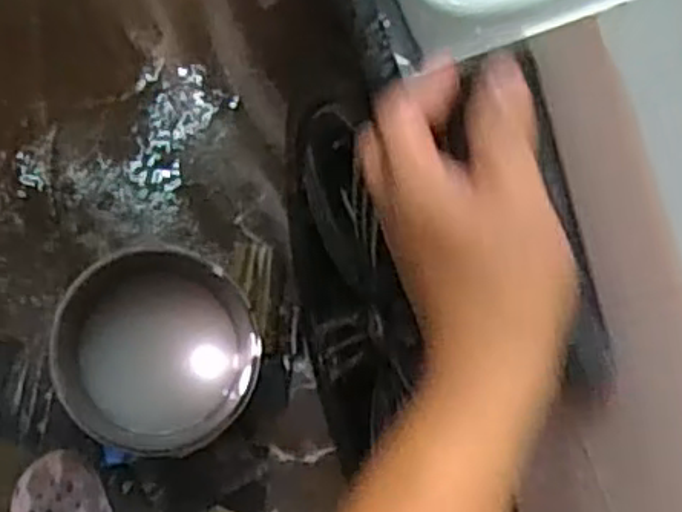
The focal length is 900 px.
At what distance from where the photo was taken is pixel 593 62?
0.368 meters

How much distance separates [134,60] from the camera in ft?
4.128

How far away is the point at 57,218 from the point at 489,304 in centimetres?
98.6

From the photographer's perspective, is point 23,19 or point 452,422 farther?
point 23,19

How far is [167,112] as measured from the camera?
4.109 feet

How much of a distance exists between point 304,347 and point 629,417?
2.872 feet

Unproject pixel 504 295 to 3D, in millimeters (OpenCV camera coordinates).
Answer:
(60, 15, 343)

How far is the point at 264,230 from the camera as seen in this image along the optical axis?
1.241m

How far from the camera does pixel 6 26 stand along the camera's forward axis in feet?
4.038

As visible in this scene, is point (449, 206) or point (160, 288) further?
point (160, 288)

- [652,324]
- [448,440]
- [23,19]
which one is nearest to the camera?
[448,440]

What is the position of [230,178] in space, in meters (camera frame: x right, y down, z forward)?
(-0.154, -0.108, 1.246)

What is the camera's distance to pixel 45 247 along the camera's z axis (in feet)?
3.965

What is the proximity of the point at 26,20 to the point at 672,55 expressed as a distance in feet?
3.597

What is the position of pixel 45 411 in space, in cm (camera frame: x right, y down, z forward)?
(-39.9, 21.0, 117.3)

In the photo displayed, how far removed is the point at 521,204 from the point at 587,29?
0.076 meters

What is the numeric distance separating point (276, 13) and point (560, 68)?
1000 mm

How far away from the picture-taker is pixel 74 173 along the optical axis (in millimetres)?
1227

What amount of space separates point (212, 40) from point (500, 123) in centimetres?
97.4

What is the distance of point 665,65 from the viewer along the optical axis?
1.109 ft

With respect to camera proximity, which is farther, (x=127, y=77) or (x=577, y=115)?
(x=127, y=77)

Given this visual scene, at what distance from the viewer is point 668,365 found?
1.192 ft

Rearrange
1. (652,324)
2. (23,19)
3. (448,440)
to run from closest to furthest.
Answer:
(448,440)
(652,324)
(23,19)
